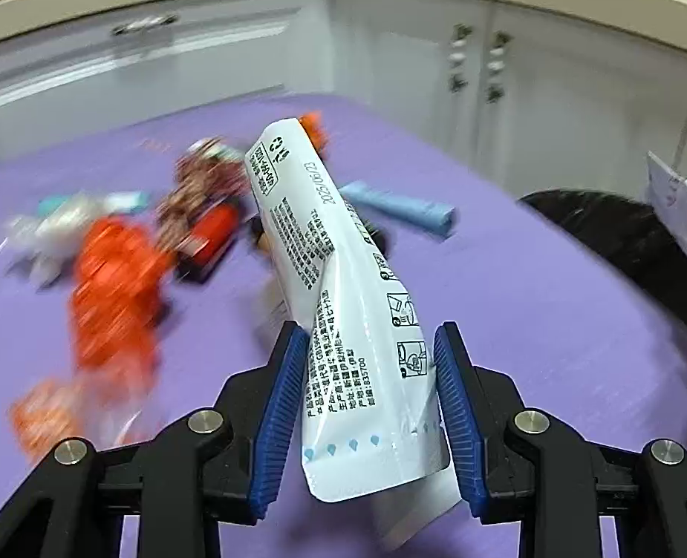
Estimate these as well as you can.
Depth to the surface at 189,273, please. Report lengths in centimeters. Approximately 24.9 centimeters.
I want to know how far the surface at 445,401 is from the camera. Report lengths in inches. Approximately 4.0 inches.
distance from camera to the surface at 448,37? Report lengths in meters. Approximately 0.694 meters.
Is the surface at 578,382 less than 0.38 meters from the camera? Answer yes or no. Yes.
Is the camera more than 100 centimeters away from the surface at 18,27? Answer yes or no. No.
